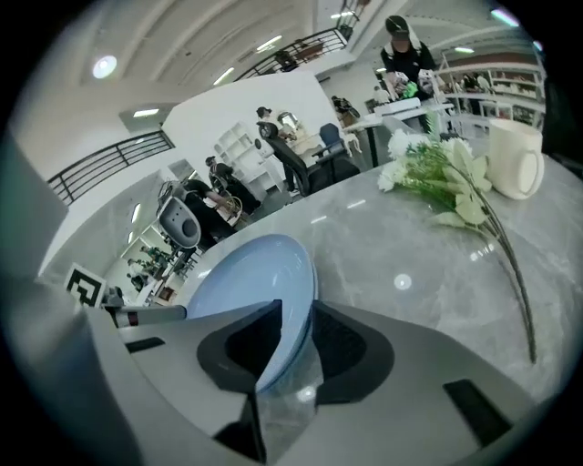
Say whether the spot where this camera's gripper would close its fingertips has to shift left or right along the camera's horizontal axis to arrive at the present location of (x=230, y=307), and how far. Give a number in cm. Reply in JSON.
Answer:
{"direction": "left", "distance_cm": 7.8}

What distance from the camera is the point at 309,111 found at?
7.891 feet

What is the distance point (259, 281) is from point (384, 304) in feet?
0.47

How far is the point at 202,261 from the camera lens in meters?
0.48

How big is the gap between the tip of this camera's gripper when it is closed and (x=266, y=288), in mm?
55

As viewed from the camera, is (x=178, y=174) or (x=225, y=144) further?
(x=178, y=174)

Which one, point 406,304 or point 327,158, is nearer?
point 406,304

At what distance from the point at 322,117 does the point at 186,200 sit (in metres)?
3.15

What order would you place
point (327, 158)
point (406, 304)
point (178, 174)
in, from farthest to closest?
point (178, 174), point (327, 158), point (406, 304)

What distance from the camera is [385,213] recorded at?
0.18 meters

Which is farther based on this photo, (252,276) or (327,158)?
(327,158)

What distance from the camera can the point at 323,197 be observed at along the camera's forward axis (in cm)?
31.5

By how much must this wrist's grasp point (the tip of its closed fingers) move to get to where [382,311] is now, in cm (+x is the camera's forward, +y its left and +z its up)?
(0.0, -9.0, -2.0)

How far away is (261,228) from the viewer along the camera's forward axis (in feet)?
1.22

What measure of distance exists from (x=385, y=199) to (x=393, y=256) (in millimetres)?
112

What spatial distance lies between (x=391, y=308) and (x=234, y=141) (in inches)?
149.27

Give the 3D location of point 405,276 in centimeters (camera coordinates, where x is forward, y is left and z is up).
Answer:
(11.5, -11.4, -4.3)

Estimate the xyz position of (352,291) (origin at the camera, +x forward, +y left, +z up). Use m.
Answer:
(0.137, -0.063, -0.063)

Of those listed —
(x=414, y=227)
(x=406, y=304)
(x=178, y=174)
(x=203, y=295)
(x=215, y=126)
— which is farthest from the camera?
(x=178, y=174)

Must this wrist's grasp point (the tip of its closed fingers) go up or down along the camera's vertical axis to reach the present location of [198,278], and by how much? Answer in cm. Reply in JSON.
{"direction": "down", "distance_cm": 9.2}

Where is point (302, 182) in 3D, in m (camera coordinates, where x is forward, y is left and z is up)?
(1.196, -0.076, 0.471)

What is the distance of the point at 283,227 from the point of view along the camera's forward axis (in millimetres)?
311

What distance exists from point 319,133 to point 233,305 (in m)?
3.48

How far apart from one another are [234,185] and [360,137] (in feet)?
11.43

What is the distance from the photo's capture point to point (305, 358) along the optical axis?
0.363ft

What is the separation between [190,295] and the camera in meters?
0.34

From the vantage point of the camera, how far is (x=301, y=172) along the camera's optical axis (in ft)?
3.66
